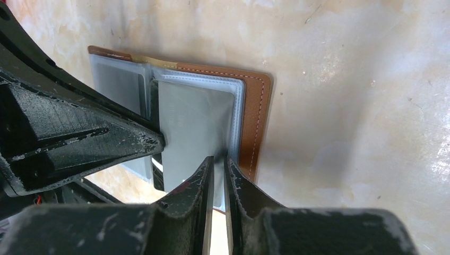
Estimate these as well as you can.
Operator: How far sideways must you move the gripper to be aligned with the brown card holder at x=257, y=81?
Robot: 2.2 cm right.
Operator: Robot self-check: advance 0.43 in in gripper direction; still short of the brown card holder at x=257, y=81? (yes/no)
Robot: Yes.
